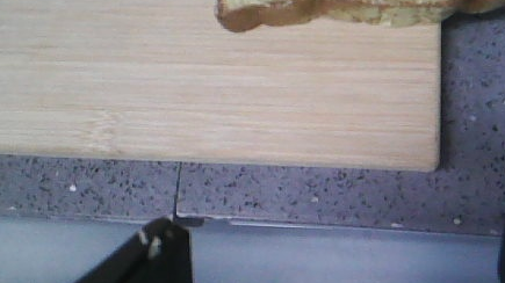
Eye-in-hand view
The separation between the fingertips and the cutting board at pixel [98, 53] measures 185mm.
